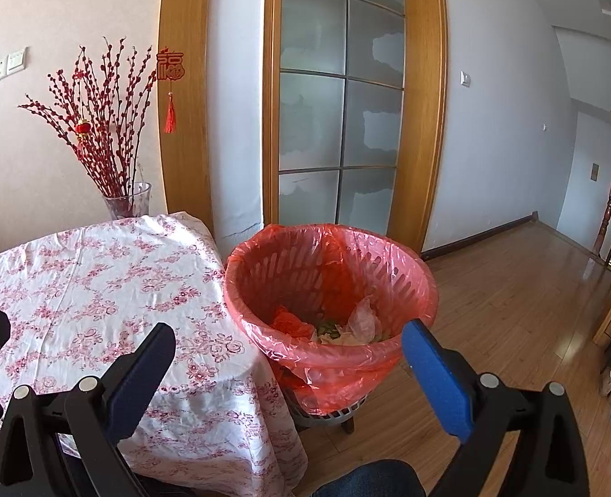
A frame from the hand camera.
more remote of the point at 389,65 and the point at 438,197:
point at 438,197
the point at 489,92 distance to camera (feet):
4.6
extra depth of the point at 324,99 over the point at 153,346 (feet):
3.9
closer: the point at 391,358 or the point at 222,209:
point at 391,358
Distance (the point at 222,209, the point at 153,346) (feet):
3.2
